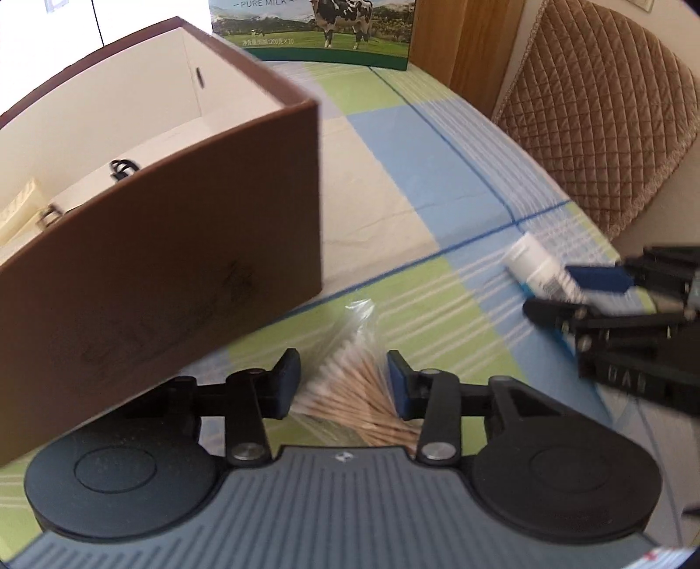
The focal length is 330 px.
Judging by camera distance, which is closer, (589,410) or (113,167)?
(589,410)

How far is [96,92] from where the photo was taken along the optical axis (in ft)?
0.616

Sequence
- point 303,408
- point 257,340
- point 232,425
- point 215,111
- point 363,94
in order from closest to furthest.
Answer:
1. point 232,425
2. point 303,408
3. point 257,340
4. point 215,111
5. point 363,94

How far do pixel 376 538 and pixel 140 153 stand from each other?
1.095ft

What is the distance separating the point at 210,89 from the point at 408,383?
0.752ft

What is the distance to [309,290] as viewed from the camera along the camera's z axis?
176 mm

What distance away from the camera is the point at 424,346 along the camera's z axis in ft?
0.569

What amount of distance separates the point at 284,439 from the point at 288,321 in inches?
2.59

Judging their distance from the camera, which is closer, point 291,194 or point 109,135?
point 291,194

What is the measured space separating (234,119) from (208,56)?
0.051m

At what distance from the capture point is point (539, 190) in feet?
0.805

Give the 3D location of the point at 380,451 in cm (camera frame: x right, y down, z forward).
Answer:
(0.7, 3.5, 6.0)

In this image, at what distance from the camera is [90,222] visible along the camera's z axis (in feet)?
0.225

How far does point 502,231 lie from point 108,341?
247 millimetres

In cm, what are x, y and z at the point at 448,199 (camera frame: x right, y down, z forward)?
(7.8, -6.0, 23.2)

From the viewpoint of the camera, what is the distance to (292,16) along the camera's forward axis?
0.304 metres

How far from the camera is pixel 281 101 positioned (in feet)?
0.331

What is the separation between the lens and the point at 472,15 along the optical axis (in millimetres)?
489

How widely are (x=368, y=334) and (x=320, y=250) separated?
51 millimetres

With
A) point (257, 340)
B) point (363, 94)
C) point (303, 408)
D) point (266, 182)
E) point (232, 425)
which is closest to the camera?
point (232, 425)

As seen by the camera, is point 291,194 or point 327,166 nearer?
point 291,194

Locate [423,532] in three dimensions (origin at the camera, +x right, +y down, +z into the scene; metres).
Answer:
(0.012, 0.040, 0.039)

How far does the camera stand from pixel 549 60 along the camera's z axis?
0.476m
